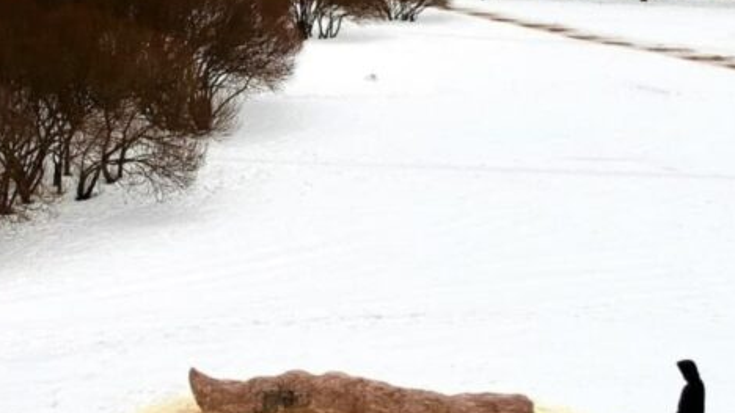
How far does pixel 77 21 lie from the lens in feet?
86.6

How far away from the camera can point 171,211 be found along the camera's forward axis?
82.6ft

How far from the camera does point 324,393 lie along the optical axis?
14074 mm

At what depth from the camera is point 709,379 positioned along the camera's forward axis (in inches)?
624

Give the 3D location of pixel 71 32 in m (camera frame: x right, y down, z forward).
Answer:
(-6.18, -3.64, 25.73)

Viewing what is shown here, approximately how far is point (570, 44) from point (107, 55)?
2475 cm

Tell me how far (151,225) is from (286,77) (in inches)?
418

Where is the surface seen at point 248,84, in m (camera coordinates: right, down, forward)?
(-3.16, -3.26, 32.87)

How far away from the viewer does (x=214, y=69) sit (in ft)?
103

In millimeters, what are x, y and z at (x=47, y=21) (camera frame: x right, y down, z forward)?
(-6850, -3971, 26406)

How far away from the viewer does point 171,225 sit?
2421 centimetres

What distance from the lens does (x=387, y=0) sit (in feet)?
177

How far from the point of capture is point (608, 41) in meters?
48.3

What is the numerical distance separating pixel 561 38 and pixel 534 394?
116 feet

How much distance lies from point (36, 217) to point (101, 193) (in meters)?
1.87

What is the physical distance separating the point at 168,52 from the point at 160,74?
6.21 feet

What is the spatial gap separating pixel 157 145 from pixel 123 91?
52.0 inches

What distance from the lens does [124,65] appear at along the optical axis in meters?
25.6
